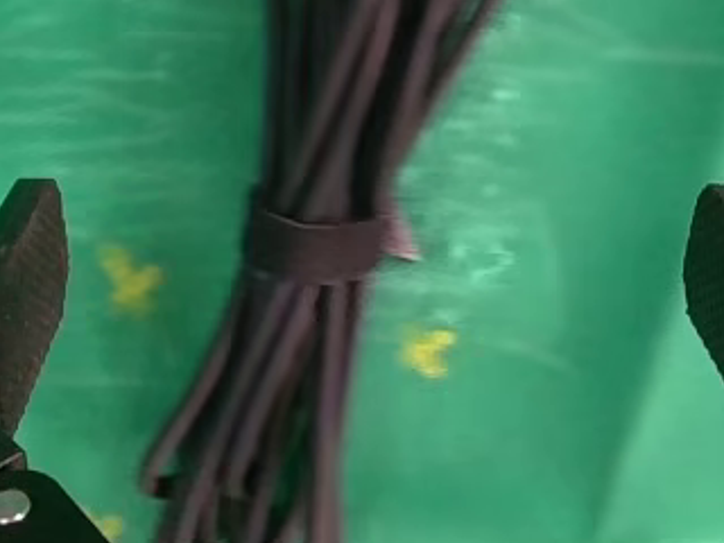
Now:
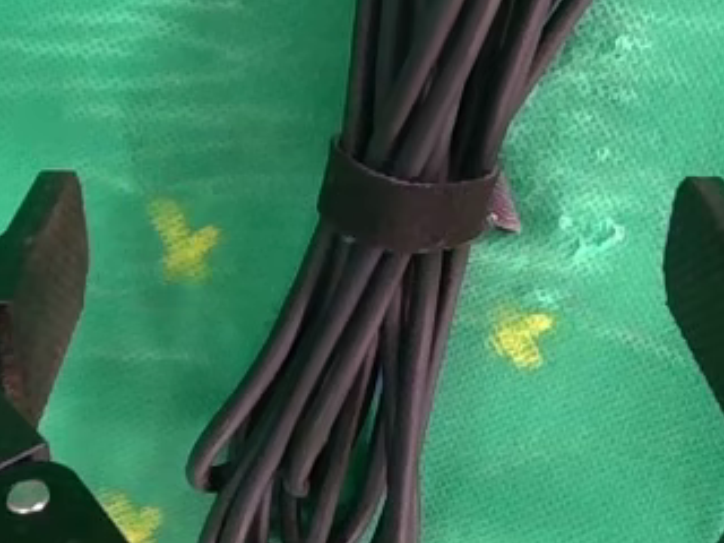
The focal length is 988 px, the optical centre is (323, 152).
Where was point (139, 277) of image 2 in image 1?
[92, 312]
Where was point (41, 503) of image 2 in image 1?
on the gripper
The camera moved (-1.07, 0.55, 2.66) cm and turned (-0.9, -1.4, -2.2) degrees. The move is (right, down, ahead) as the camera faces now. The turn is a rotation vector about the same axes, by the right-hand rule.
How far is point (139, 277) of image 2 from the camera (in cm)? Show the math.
In image 1: (92, 312)
Lens distortion: small
With the camera's turn undone = (92, 312) rotated by (0.9, 1.4, 2.2) degrees = (112, 287)
Parallax in x = 112 - 139 = -27 px
Pixels from centre = 112 - 323 = -211 px
Depth = (focal length * move right - pixels from centre * move ahead) / parallax = (988 * (-1.07) - (-211) * 2.66) / (-27) = (-1057.16 - (-561.26)) / (-27) = -495.9 / (-27) = 18.4 cm
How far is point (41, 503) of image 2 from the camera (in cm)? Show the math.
In image 1: it moves with the camera, so can't triangulate
Estimated depth ≈ 8.7 cm
